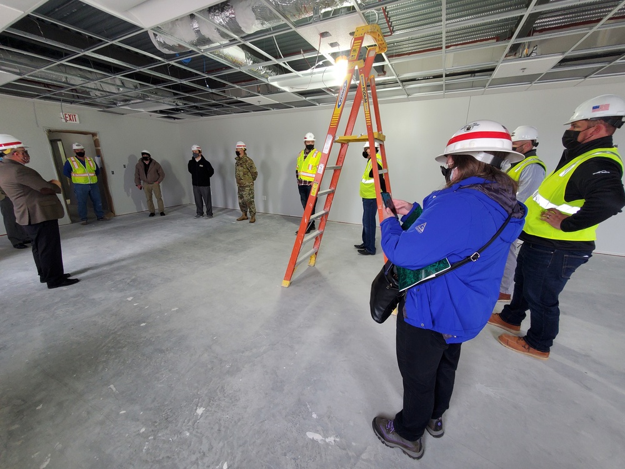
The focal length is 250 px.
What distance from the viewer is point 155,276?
3.08 metres

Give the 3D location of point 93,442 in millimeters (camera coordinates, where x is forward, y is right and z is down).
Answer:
(1276, -1120, 1062)

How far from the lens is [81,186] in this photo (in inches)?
206

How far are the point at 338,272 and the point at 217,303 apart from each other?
1458 mm

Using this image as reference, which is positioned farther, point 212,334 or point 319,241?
point 319,241

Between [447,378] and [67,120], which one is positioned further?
[67,120]

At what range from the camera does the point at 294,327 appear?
2154 mm

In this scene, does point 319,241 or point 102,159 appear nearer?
point 319,241

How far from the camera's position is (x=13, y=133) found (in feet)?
14.9

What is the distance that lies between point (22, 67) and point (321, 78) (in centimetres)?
388

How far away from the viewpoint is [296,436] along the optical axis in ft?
4.29

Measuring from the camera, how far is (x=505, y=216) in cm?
85

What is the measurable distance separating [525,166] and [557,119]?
2784mm

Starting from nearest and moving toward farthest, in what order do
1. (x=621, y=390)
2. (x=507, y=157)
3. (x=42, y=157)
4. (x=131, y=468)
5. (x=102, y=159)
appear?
1. (x=507, y=157)
2. (x=131, y=468)
3. (x=621, y=390)
4. (x=42, y=157)
5. (x=102, y=159)

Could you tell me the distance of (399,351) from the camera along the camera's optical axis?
110 centimetres

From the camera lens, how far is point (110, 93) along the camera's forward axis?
4.30 m

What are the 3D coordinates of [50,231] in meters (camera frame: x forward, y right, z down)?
(2.72, -2.85, -0.04)

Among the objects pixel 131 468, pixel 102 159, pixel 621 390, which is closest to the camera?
pixel 131 468

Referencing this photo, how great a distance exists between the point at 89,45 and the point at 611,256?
7460 mm

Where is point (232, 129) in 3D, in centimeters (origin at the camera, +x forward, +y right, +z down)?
(638, -205, -269)

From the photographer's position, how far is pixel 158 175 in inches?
236

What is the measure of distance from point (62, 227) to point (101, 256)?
250 cm

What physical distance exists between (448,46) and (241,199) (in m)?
4.45
